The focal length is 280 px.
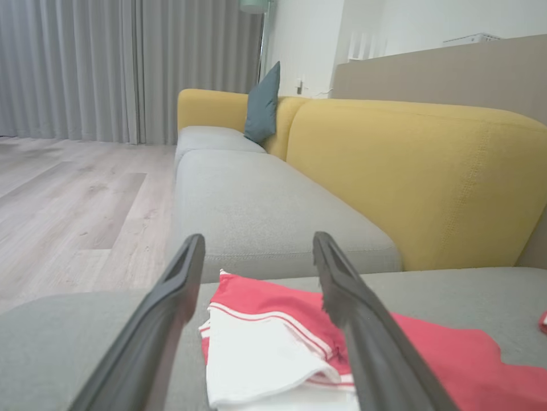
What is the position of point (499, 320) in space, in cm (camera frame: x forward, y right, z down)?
(39.9, 32.6, 16.5)

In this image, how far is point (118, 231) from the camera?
126.7 cm

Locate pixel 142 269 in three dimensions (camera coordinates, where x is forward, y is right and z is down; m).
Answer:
(1.023, -0.500, 0.243)

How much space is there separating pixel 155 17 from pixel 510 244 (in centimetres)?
376.7

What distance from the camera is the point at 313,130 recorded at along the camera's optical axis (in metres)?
1.346

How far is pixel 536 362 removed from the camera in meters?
0.326

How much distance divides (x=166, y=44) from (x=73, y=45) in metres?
1.001

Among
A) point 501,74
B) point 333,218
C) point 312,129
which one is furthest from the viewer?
point 312,129

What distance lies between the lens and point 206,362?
27.7 centimetres

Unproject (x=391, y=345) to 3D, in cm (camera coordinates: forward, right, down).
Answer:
(6.1, 2.6, 3.1)

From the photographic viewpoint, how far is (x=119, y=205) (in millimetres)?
1545

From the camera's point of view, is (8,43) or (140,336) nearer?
(140,336)

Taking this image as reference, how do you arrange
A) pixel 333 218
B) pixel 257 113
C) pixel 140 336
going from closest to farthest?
1. pixel 140 336
2. pixel 333 218
3. pixel 257 113

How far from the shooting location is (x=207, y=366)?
0.879 feet

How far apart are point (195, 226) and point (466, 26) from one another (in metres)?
1.466

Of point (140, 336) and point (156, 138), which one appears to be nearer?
point (140, 336)

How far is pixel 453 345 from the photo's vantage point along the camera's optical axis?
292mm

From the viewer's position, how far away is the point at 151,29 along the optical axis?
3.108m

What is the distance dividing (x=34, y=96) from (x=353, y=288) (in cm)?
416.0

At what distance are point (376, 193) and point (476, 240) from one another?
29.0cm

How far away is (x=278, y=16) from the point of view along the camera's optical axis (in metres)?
2.907

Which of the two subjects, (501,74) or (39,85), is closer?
(501,74)

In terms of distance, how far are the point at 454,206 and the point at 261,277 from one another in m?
0.471
